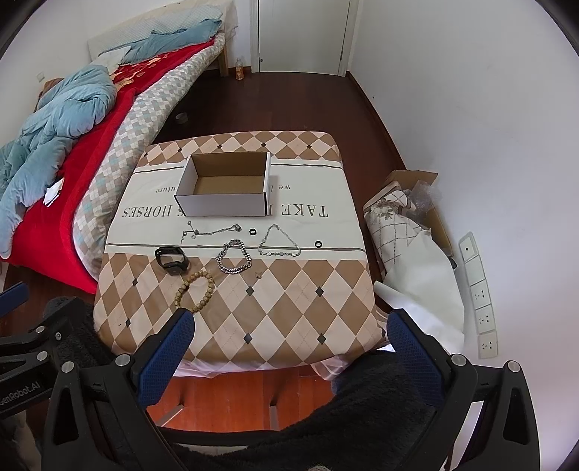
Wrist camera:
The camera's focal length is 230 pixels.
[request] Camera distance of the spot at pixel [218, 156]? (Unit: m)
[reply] 0.470 m from the camera.
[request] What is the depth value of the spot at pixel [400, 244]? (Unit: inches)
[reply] Maybe 28.7 in.
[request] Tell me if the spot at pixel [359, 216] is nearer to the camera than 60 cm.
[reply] No.
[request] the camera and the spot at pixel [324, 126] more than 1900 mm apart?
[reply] No.
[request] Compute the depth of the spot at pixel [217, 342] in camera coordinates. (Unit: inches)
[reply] I'd say 13.3 in.
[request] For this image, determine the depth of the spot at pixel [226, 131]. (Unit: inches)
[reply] Approximately 51.6 in.
